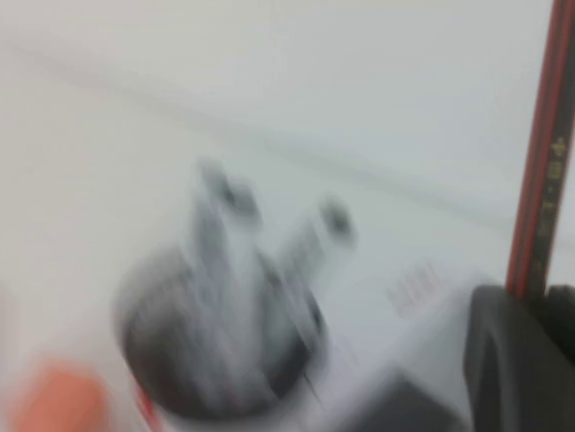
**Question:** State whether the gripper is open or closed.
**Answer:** It looks closed on the pencil.

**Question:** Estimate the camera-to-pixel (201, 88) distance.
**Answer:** 25.3 inches

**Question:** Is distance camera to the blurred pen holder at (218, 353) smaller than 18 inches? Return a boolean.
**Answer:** true

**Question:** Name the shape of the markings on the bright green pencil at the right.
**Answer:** The pencil is red and black, not green.

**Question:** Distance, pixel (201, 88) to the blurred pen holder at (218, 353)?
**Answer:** 16.6 inches

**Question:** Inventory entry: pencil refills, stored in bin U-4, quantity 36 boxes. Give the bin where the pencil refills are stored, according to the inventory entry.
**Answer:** The pencil refills are stored in bin U-4.

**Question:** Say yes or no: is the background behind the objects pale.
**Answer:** Yes, the background is a pale white or grey.

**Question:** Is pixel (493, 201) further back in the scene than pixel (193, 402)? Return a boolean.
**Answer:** true

